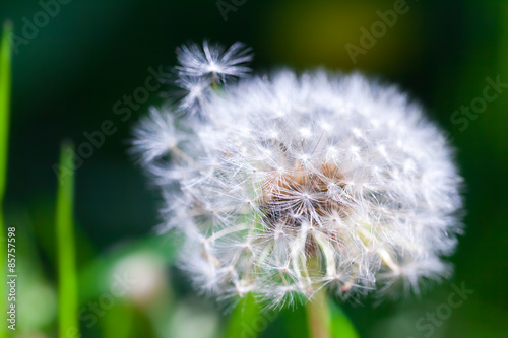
physical length of the white pappus at [302, 183]	44 mm.
